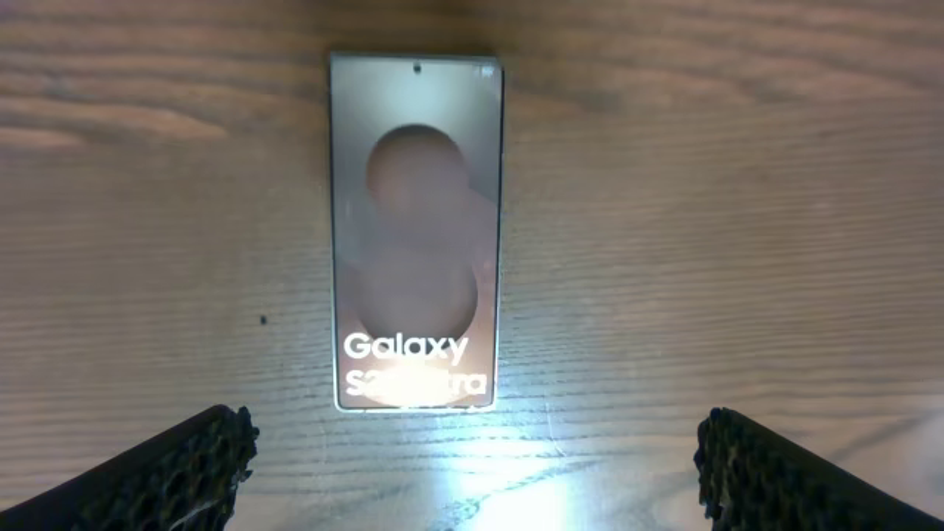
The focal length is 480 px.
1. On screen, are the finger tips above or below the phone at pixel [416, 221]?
In the shot, the finger tips are below the phone at pixel [416, 221].
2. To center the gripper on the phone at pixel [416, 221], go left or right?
Left, I think.
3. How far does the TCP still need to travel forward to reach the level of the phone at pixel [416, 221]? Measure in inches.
Looks like 5.3 in.
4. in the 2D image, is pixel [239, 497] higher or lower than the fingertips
In the 2D image, pixel [239, 497] appears lower than the fingertips.
